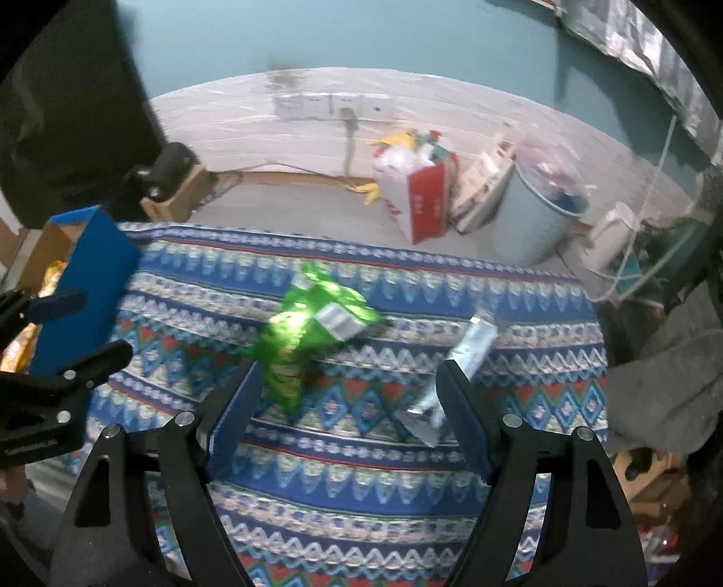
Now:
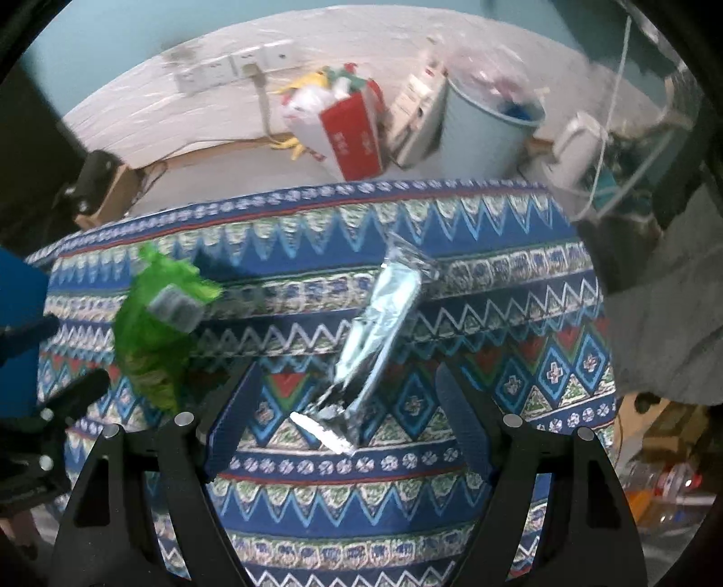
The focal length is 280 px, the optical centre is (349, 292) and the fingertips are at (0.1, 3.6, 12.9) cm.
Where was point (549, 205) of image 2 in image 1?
[580, 294]
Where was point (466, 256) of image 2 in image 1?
[521, 322]
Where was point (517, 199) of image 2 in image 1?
[560, 287]
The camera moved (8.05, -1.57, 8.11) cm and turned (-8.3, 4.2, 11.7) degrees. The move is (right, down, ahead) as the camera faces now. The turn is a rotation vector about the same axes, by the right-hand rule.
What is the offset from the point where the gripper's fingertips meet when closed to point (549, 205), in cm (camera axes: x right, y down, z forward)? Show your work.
Same point in image 1: (580, 294)
Lens distortion: too large to triangulate
Depth by eye ≈ 19.2 cm
Right of the camera ≈ 17.7 cm
Down from the camera ≈ -7.7 cm
From the fingertips = (right, down, depth) − fingertips = (17.7, -7.7, 19.2) − (0.1, 3.6, 12.9) = (17.6, -11.3, 6.3) cm
Between the fingers? no
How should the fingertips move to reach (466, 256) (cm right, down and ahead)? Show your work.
Same point in image 1: (521, 322)
Lens distortion: too large to triangulate
Depth by eye ≈ 19.7 cm
Right of the camera ≈ 8.8 cm
Down from the camera ≈ -2.7 cm
From the fingertips = (right, down, depth) − fingertips = (8.8, -2.7, 19.7) − (0.1, 3.6, 12.9) = (8.7, -6.3, 6.8) cm
Between the fingers? no
